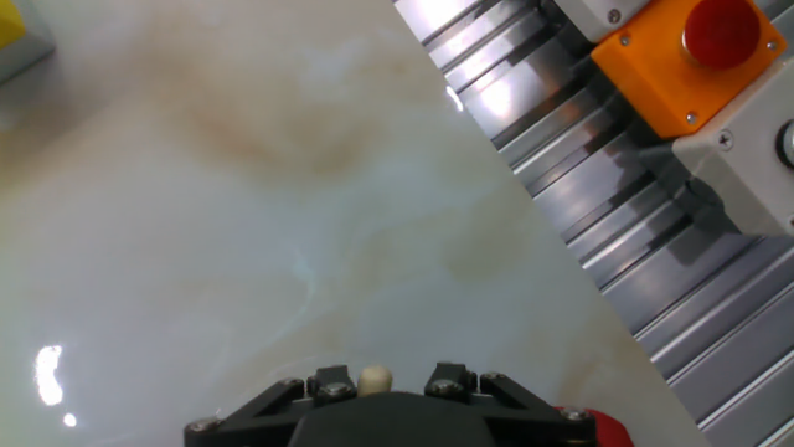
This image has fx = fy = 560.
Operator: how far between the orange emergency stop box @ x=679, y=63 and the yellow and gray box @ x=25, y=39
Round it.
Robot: around 37 centimetres
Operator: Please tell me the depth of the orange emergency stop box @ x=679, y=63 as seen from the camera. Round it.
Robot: around 31 centimetres
